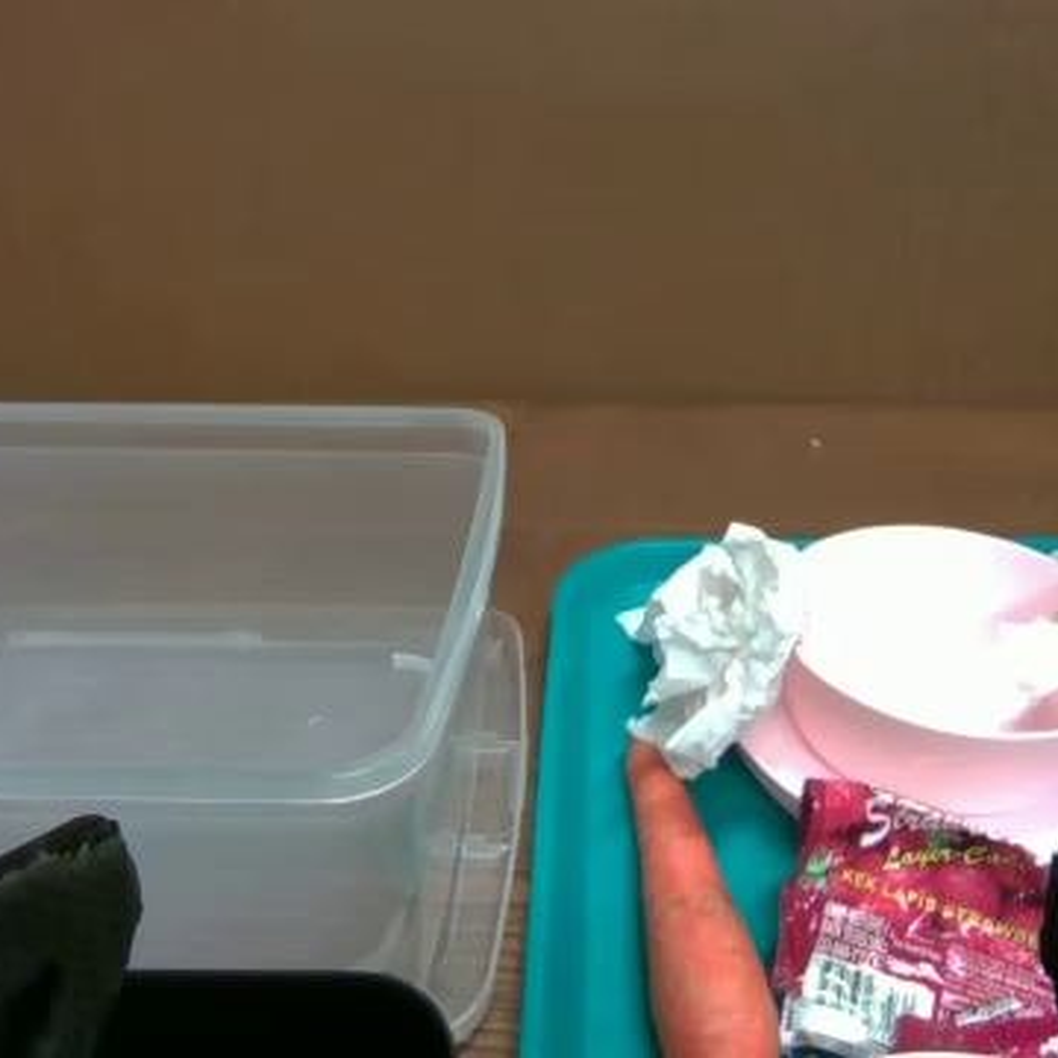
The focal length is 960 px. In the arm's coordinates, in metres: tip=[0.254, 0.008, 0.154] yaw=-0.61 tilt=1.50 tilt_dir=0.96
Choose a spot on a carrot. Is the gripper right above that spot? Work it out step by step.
Carrot: pixel (712, 1000)
Where the gripper would land: below the picture
Gap right in the picture ≈ 0.031 m
Gap up in the picture ≈ 0.073 m
Picture right, in the arm's axes = (cos(yaw), sin(yaw)) = (cos(-0.61), sin(-0.61)) = (0.820, -0.573)
Picture up, in the arm's axes = (-sin(yaw), cos(yaw)) = (0.573, 0.820)
Move = gap right × picture right + gap up × picture up = 0.031 × (0.820, -0.573) + 0.073 × (0.573, 0.820) = (0.067, 0.042) m
Target = tip + move = (0.254, 0.008) + (0.067, 0.042) = (0.321, 0.050) m
Distance to move = √(0.067² + 0.042²) = 0.079 m
Lined up (within 0.02 m)? 0.079 ≥ 0.02, so no
